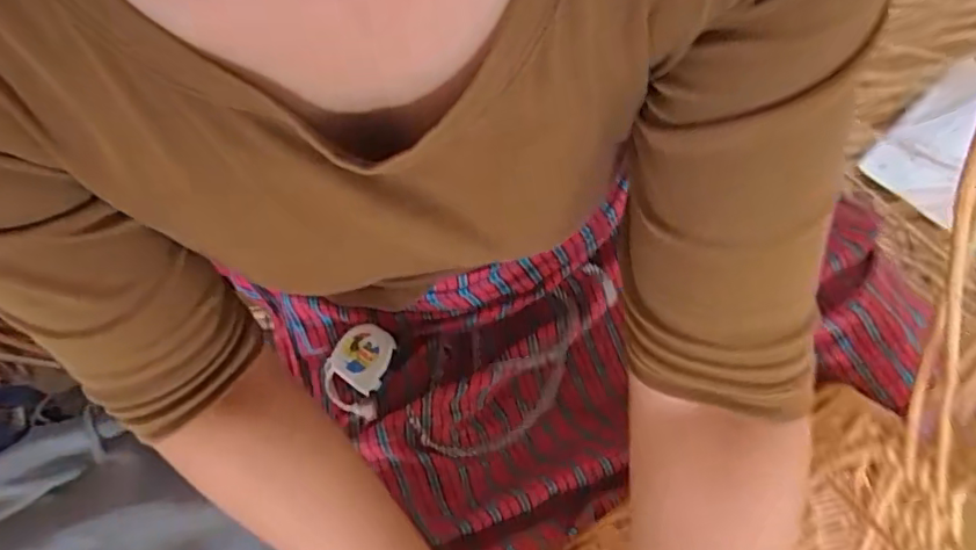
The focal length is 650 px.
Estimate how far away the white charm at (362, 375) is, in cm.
53.4
